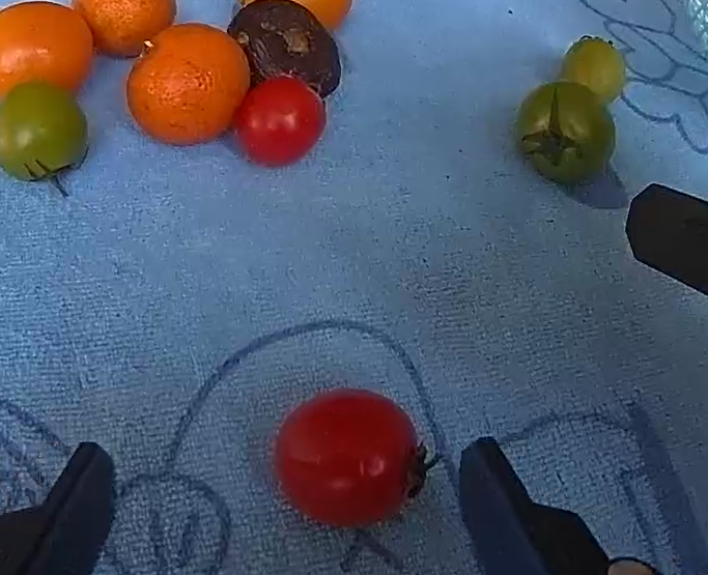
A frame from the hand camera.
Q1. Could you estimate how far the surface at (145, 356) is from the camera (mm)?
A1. 145 mm

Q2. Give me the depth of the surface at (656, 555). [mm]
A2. 135 mm

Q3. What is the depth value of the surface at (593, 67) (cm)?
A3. 22.8 cm

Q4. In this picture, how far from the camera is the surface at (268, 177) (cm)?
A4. 18.8 cm

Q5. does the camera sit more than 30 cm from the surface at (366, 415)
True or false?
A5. false

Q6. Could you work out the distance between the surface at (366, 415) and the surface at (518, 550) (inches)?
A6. 1.8 in

